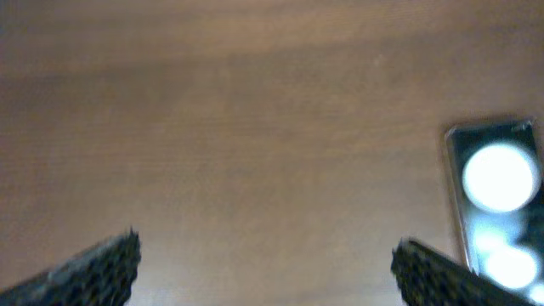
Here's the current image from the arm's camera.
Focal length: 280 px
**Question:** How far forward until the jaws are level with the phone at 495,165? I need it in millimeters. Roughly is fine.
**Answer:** 133 millimetres

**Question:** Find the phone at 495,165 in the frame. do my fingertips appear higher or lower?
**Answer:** lower

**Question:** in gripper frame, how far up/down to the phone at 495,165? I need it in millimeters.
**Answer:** down: 38 millimetres

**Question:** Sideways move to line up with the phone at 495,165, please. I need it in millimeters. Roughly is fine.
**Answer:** right: 189 millimetres

